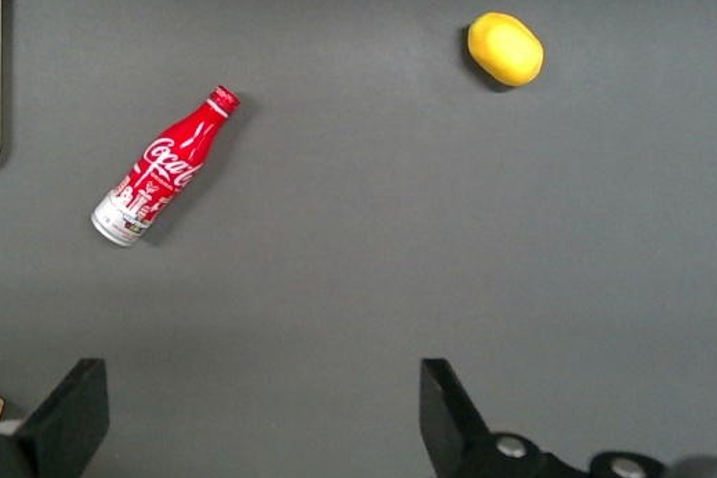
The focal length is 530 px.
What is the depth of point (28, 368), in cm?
59.8
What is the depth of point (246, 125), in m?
0.57
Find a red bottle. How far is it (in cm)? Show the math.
Location: (176, 156)
Edge pixels: (105, 236), (231, 93)
Apparent size = √((231 − 105)² + (236 − 93)²) = 191 px
Actual size ≈ 19.5 cm
Depth = focal length × actual size / apparent size = 530 × 19.5 / 191 = 54.1 cm
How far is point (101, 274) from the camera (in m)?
0.59
